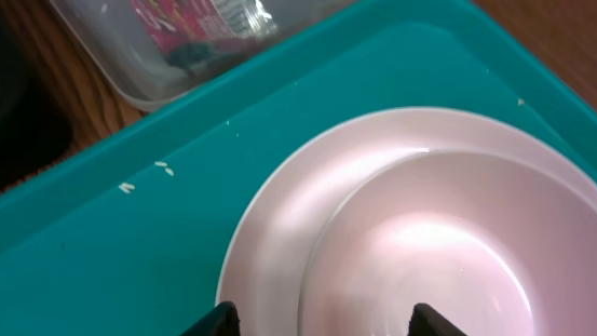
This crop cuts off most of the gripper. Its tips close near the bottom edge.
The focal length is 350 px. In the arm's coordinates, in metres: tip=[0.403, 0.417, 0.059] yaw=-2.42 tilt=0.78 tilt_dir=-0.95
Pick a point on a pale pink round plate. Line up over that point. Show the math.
Pale pink round plate: pixel (268, 259)
Spot straight below the gripper: (309, 321)
Gap right in the image ≈ -0.019 m
Gap up in the image ≈ 0.024 m
Image right, in the arm's axes = (cos(yaw), sin(yaw)) = (cos(-2.42), sin(-2.42)) = (-0.751, -0.661)
Image up, in the arm's axes = (-sin(yaw), cos(yaw)) = (0.661, -0.751)
Move = gap right * image right + gap up * image up = -0.019 * (-0.751, -0.661) + 0.024 * (0.661, -0.751) = (0.030, -0.005) m
New position = tip + move = (0.403, 0.417) + (0.030, -0.005) = (0.433, 0.412) m
Length of the move = sqrt(0.030^2 + (-0.005)^2) = 0.030 m
Lined up to begin with (within 0.02 m)? 0.030 >= 0.02, so no
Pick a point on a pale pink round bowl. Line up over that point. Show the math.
Pale pink round bowl: pixel (467, 269)
Spot straight below the gripper: (309, 321)
Gap right in the image ≈ 0.074 m
Gap up in the image ≈ 0.024 m
Image right, in the arm's axes = (cos(yaw), sin(yaw)) = (cos(-2.42), sin(-2.42)) = (-0.751, -0.661)
Image up, in the arm's axes = (-sin(yaw), cos(yaw)) = (0.661, -0.751)
Move = gap right * image right + gap up * image up = 0.074 * (-0.751, -0.661) + 0.024 * (0.661, -0.751) = (-0.040, -0.067) m
New position = tip + move = (0.403, 0.417) + (-0.040, -0.067) = (0.363, 0.350) m
Length of the move = sqrt((-0.040)^2 + (-0.067)^2) = 0.078 m
Lined up to begin with (within 0.02 m)? 0.078 >= 0.02, so no
